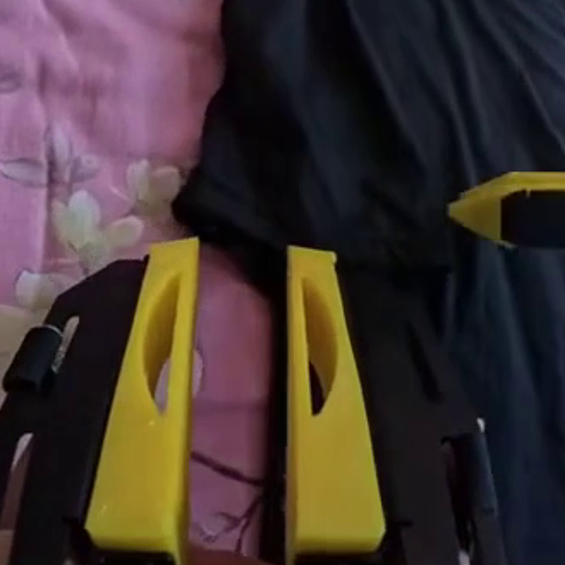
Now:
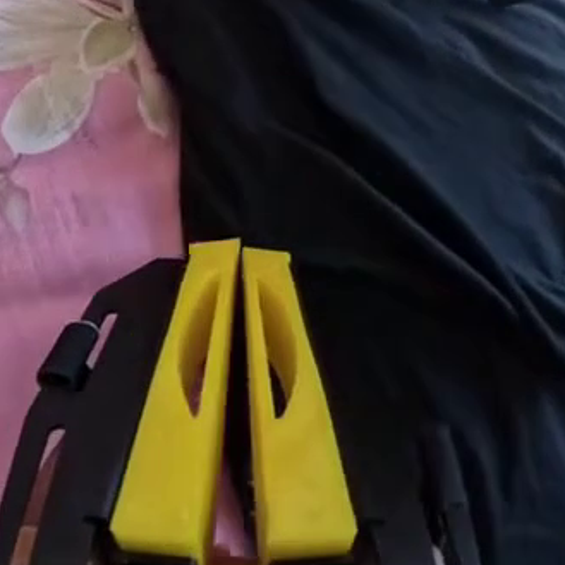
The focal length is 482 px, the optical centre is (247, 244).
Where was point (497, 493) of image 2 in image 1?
[453, 312]
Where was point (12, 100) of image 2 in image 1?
out of view
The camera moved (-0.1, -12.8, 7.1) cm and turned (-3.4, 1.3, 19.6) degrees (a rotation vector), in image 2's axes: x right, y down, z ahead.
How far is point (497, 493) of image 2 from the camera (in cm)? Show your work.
Match in image 1: (453, 312)
Lens distortion: too large to triangulate
Depth by eye ≈ 18.3 cm
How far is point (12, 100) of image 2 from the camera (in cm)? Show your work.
Match in image 1: out of view, so can't triangulate
Depth by eye ≈ 19.1 cm
